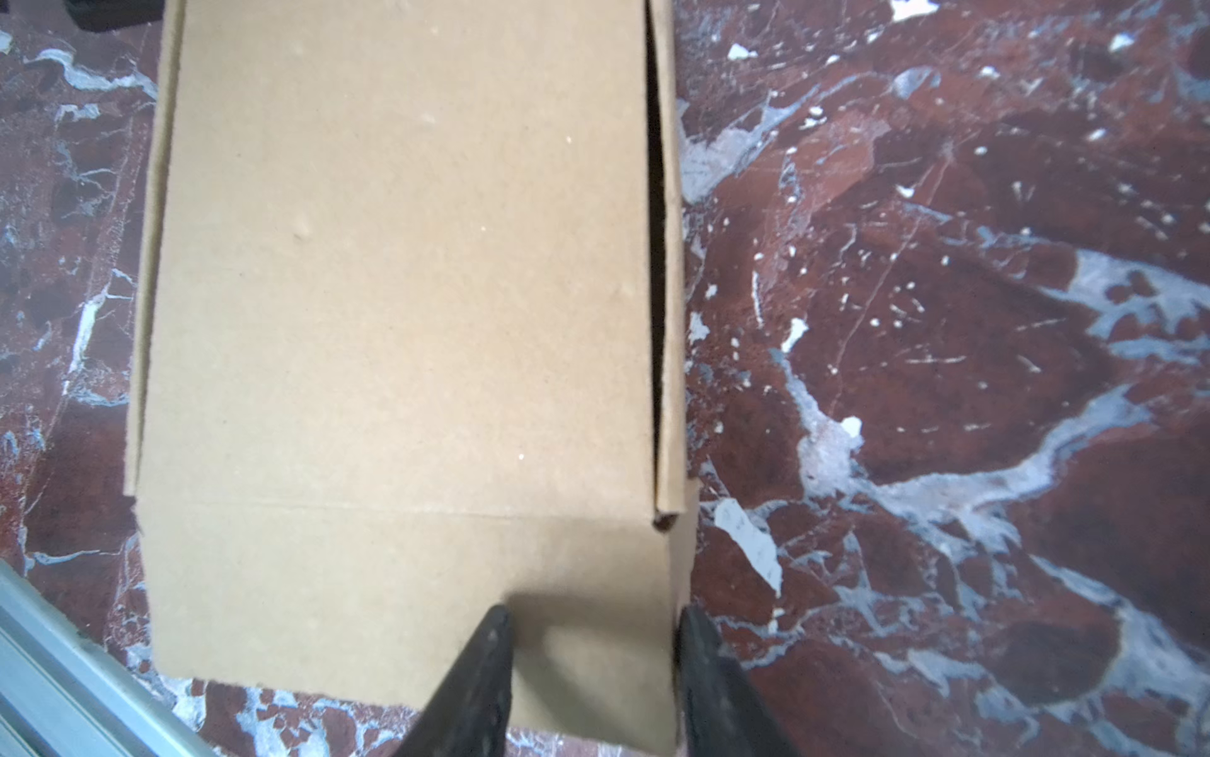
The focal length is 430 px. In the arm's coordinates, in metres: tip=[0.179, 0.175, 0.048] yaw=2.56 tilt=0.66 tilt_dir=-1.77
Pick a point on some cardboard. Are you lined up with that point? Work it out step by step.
Cardboard: at (397, 455)
Going straight down, the gripper lands at: (584, 626)
Error right in the image ≈ -0.041 m
Error up in the image ≈ 0.034 m
Image right, in the arm's axes = (cos(yaw), sin(yaw)) = (cos(2.56), sin(2.56)) = (-0.836, 0.549)
Image up, in the arm's axes = (-sin(yaw), cos(yaw)) = (-0.549, -0.836)
Move = error right * image right + error up * image up = -0.041 * (-0.836, 0.549) + 0.034 * (-0.549, -0.836) = (0.016, -0.051) m
New position = tip + move = (0.179, 0.175) + (0.016, -0.051) = (0.195, 0.124) m
Length of the move = sqrt(0.016^2 + (-0.051)^2) = 0.053 m
Lined up (within 0.02 m)? 0.053 >= 0.02, so no
